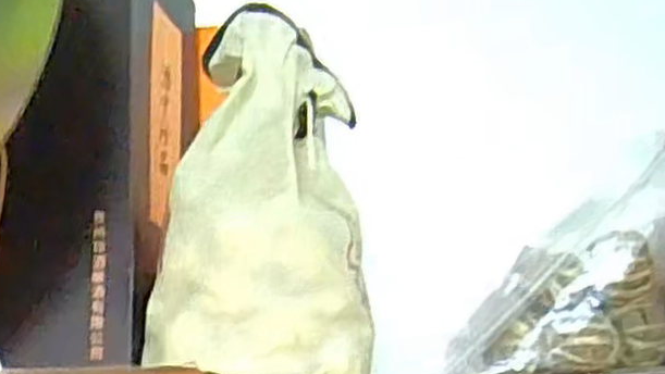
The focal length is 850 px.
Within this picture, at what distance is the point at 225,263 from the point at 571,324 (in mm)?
201

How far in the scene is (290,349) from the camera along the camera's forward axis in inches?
15.77

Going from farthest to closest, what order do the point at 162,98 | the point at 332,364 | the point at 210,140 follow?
the point at 162,98
the point at 210,140
the point at 332,364

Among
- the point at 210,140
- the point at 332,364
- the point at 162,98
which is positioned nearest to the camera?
the point at 332,364

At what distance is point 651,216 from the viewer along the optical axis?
48.7 centimetres

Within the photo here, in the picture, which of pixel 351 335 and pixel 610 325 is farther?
pixel 610 325

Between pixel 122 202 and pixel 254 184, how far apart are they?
3.05 inches

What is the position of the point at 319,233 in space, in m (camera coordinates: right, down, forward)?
(-0.007, 0.023, 0.423)

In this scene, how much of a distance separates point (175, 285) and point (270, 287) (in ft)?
0.160

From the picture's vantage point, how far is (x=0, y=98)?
356 millimetres

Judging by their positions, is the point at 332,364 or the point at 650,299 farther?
the point at 650,299

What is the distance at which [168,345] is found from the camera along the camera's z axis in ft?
1.345

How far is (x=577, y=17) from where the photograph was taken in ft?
2.520

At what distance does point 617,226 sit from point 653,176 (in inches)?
1.51

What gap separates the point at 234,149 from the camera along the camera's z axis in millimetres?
451

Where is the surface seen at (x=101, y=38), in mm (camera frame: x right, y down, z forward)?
(-129, -83, 473)

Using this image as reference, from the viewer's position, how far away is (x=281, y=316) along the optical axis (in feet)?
1.326

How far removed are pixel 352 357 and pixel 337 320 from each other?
0.066 ft

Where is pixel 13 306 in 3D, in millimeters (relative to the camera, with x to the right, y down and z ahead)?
(-170, 64, 450)

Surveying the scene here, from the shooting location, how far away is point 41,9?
0.375 meters

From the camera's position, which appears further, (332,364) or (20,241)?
(20,241)

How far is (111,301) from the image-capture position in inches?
17.43

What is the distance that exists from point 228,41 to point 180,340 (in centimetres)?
16.9
